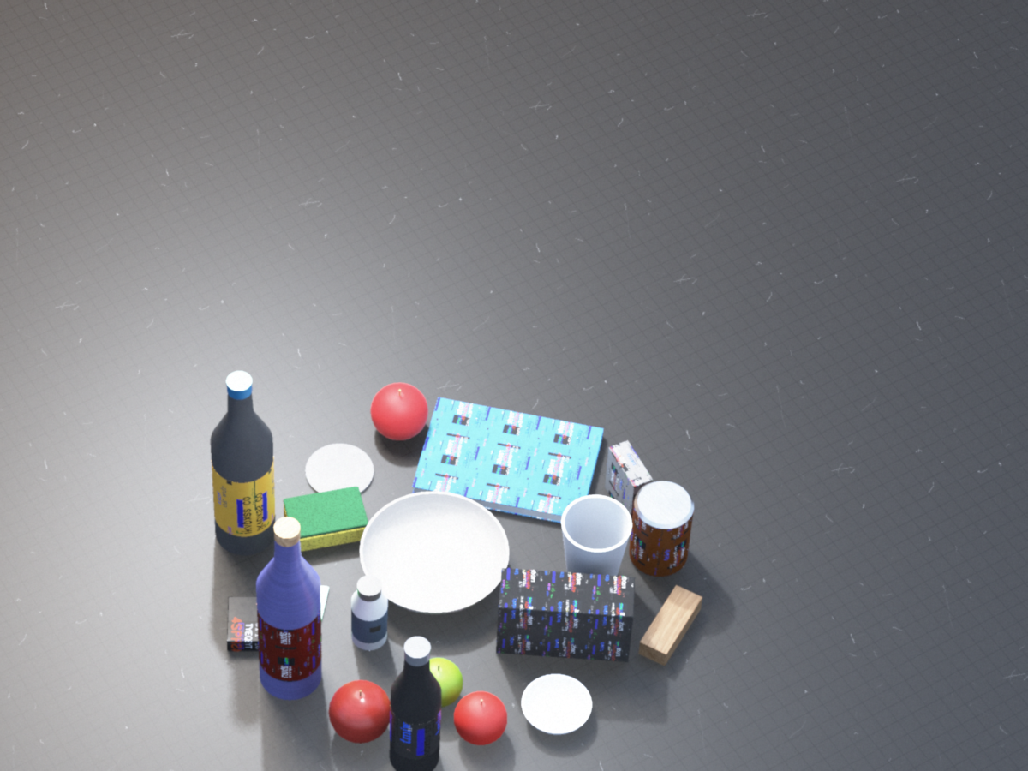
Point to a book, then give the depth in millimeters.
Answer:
[507, 459], 4254 millimeters

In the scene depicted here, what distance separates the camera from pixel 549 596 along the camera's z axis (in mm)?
4022

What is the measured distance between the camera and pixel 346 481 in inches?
166.85

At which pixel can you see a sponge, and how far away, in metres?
(328, 517), 4.164 metres

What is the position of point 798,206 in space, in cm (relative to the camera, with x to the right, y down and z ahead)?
(39.2, -24.7, 457.0)

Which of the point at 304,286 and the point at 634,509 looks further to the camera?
the point at 304,286

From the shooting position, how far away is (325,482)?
4235 mm

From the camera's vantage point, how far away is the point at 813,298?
4466mm

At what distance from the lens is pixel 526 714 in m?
4.006

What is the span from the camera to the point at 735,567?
4.181m

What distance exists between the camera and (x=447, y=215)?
453.4 cm

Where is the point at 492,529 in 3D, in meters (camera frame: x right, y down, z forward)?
(-0.027, 0.181, 4.165)

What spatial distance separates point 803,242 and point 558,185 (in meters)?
0.346

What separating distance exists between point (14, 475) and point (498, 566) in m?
0.633

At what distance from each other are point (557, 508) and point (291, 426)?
14.48 inches

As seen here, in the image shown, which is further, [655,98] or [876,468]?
[655,98]

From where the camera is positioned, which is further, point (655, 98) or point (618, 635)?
point (655, 98)

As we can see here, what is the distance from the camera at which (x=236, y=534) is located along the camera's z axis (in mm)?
4130

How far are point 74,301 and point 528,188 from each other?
643 mm
